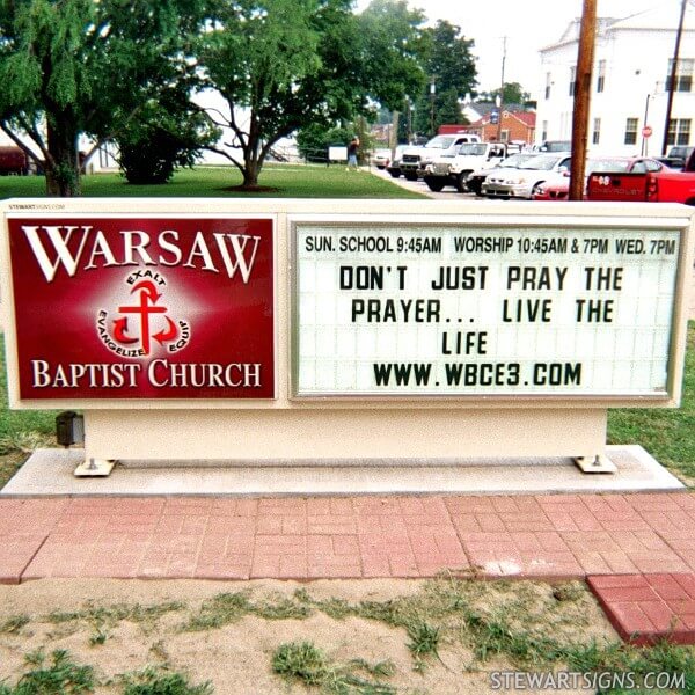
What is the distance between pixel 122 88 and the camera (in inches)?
865

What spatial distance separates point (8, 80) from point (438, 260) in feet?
54.5

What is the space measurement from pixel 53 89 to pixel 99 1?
7.49 ft

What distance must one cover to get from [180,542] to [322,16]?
98.0 ft

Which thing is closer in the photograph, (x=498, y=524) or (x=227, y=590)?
(x=227, y=590)

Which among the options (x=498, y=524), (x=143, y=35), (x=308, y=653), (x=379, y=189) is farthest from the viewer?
(x=379, y=189)

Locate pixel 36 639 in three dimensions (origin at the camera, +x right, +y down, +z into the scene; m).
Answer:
(-1.28, 1.20, 3.75)

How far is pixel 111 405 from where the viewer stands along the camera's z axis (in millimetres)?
5305

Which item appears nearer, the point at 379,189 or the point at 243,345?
the point at 243,345

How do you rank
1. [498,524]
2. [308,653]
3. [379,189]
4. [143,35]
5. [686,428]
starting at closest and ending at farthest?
[308,653], [498,524], [686,428], [143,35], [379,189]

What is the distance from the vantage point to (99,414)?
5.45 meters

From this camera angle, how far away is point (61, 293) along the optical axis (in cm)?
516

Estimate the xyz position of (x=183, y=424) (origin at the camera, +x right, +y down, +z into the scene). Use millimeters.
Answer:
(-985, 463, 5484)

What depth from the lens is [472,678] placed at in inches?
140

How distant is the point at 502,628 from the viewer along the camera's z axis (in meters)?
3.86

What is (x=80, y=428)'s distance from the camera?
5570mm

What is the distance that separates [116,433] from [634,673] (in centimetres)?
325

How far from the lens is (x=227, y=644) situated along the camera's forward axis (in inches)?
147

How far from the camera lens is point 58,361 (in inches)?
207

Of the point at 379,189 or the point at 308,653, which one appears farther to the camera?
the point at 379,189

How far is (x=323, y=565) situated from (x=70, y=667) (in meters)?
1.32

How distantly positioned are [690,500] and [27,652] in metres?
3.68

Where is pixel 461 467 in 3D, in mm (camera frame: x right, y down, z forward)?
(717, 753, 5730)
